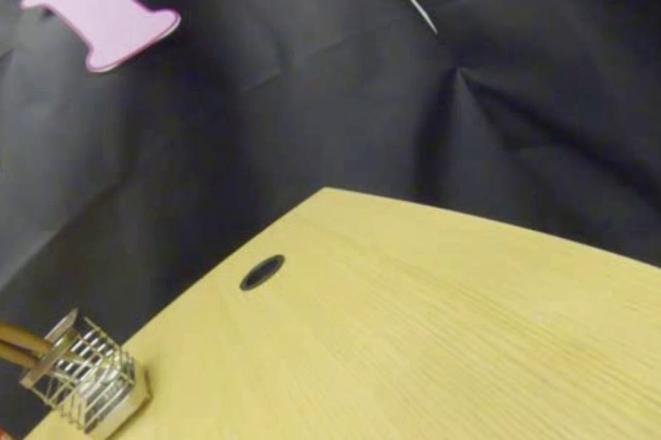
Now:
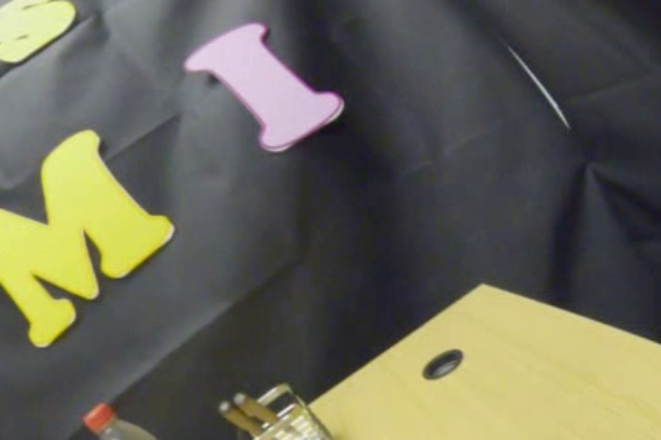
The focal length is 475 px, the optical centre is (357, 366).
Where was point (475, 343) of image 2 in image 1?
[300, 247]
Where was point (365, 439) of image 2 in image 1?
[171, 365]
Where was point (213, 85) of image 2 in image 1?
[47, 18]
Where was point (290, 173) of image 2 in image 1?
[117, 93]
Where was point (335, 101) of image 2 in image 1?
[171, 18]
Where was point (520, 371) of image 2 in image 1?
[342, 272]
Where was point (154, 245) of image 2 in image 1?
out of view
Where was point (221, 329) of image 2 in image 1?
[47, 263]
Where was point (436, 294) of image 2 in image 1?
[282, 205]
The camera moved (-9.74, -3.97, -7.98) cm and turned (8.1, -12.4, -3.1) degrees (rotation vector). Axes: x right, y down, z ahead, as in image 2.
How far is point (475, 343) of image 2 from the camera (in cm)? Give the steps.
In image 1: (300, 247)
Lens distortion: too large to triangulate
Depth ~ 61.6 cm
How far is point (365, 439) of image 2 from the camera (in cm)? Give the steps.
In image 1: (171, 365)
Lens distortion: too large to triangulate
Depth ~ 56.1 cm
